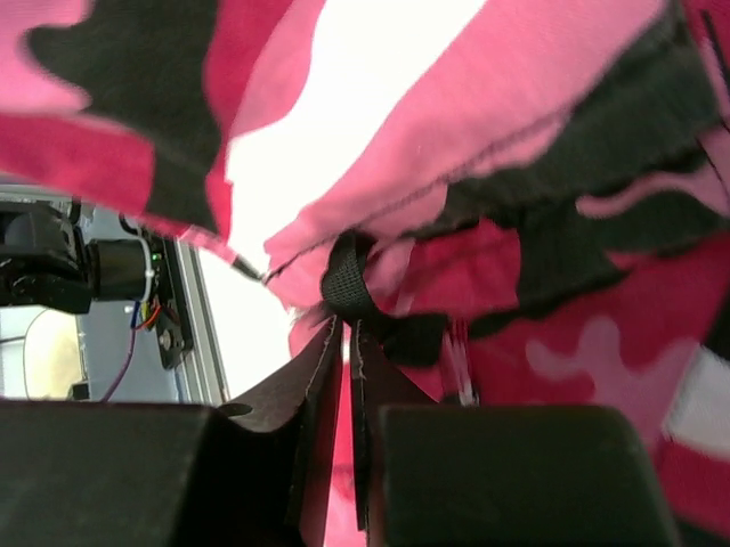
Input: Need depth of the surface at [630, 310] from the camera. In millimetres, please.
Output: 119 mm or so.
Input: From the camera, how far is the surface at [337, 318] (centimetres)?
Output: I'd say 14.2 cm.
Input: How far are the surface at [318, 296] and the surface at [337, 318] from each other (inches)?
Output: approx 0.7 in
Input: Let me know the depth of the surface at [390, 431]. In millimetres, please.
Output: I'd say 38 mm.
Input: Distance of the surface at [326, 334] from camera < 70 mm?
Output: nope
